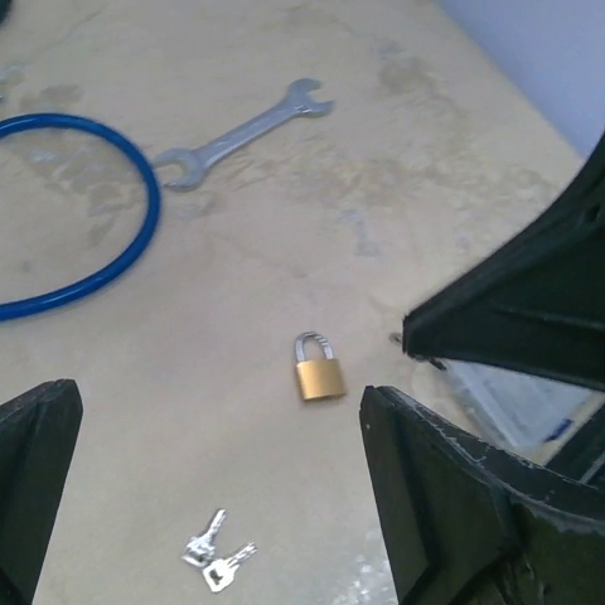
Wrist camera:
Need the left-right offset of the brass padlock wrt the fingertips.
The lateral shift required before the jaws line up with the brass padlock is 66 millimeters right.
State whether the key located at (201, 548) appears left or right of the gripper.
To reach the key located at (201, 548), the hand has to go left.
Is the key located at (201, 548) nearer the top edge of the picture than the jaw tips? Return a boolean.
False.
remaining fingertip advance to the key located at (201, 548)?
The gripper's remaining advance to be level with the key located at (201, 548) is 42 millimeters.
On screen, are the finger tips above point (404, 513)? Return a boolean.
True.
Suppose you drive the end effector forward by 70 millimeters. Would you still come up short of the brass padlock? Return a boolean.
True
